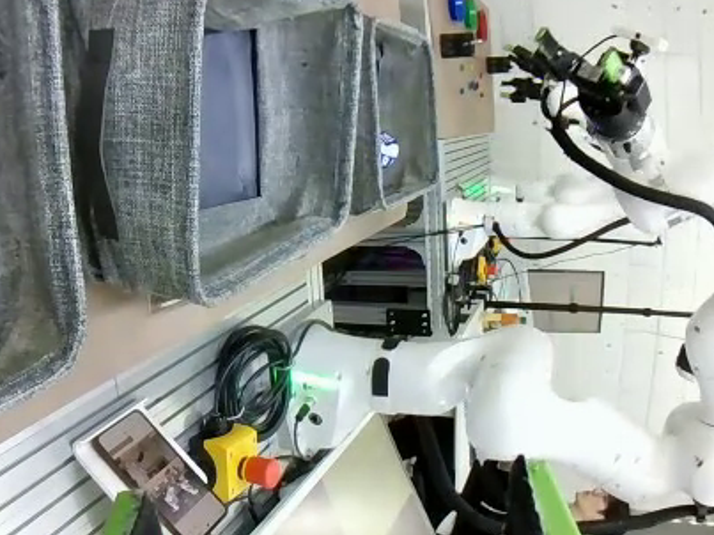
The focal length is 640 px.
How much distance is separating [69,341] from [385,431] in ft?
3.08

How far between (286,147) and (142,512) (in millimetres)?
528

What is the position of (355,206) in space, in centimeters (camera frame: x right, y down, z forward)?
(-0.1, -6.9, 72.3)

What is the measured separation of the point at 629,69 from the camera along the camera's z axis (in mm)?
707

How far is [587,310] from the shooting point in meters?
2.49

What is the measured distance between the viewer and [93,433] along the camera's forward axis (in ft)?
1.91

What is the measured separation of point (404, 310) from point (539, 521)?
1990mm

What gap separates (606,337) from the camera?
3.35m

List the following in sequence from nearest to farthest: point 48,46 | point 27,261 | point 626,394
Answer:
point 48,46 < point 27,261 < point 626,394

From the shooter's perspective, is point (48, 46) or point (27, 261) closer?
point (48, 46)

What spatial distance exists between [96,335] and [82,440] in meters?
0.21

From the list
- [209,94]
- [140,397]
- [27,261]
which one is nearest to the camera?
[27,261]

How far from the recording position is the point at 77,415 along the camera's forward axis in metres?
0.58

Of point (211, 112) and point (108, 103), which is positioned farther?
point (211, 112)

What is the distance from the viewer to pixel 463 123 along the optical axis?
2204 mm

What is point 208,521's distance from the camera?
610mm

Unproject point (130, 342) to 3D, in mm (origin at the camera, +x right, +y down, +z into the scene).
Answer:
(-168, 54, 453)

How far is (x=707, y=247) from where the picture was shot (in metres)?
3.06

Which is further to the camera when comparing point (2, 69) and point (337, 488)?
point (337, 488)

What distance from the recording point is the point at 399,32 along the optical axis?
0.82 m

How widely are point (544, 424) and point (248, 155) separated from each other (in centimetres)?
53.3

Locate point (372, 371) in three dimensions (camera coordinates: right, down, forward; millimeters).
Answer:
(24, 151, 935)

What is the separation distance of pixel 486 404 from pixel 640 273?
9.015 ft
